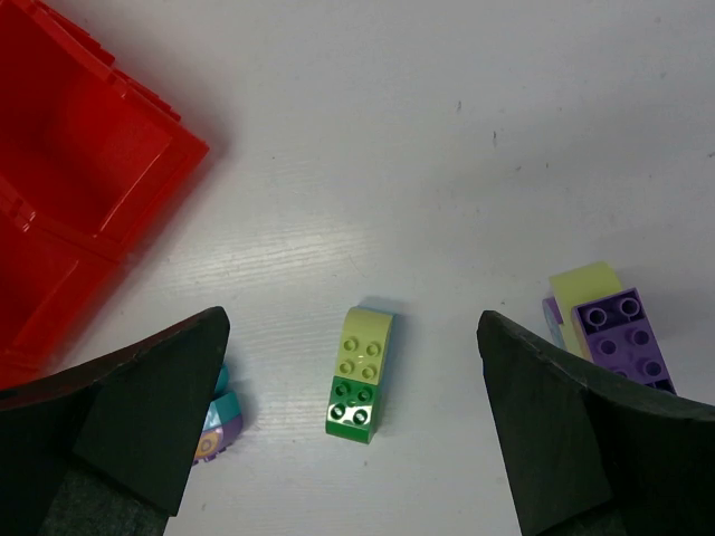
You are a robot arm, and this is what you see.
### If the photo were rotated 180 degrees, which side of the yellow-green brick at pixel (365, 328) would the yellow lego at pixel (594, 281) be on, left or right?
left

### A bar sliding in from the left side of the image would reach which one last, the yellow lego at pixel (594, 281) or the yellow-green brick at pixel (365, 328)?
the yellow lego

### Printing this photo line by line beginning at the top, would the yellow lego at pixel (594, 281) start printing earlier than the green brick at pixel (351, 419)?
yes

